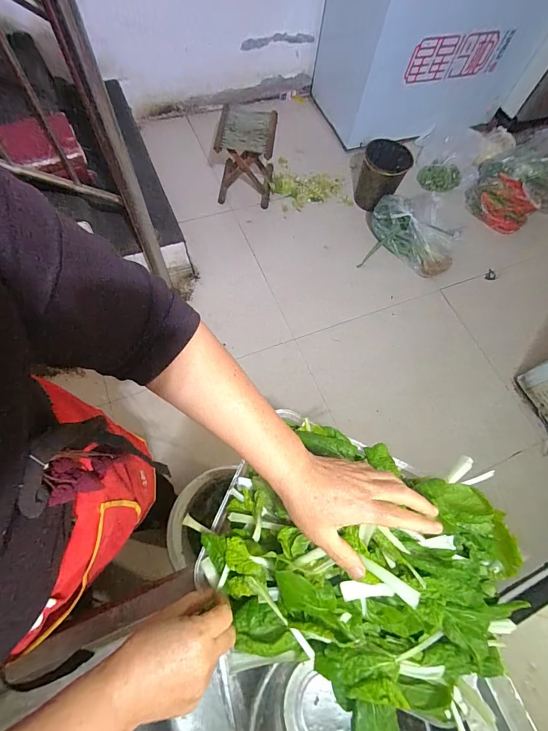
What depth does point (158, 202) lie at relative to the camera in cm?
134.4

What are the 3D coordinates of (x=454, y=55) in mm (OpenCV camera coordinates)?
(866, -1482, 1584)

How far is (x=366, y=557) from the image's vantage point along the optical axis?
1.092 ft

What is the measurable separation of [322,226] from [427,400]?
3.169 feet

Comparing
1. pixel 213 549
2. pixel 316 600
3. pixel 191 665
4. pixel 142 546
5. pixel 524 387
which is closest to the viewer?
pixel 191 665

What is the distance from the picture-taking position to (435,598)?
33.3cm

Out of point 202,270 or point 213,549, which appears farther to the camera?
point 202,270

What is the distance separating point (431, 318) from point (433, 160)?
38.75 inches

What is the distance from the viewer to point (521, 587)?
1.121 metres

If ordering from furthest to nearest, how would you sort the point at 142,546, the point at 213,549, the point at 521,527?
the point at 521,527 > the point at 142,546 > the point at 213,549

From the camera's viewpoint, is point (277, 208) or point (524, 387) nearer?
point (524, 387)

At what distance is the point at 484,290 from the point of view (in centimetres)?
160.0

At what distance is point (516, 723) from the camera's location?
1.354 feet

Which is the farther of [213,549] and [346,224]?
[346,224]

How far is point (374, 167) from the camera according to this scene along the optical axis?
1576mm

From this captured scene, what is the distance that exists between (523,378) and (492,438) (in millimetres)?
282

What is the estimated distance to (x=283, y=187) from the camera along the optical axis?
1.699m

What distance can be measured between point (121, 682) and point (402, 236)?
67.29 inches

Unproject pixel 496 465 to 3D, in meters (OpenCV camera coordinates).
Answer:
(0.882, 0.394, 1.311)

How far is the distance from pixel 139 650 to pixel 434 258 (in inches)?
66.09

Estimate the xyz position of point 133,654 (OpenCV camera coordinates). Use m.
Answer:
(-0.124, 0.255, 0.292)

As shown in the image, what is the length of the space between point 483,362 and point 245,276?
111.9 cm

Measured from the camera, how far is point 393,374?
1.390m
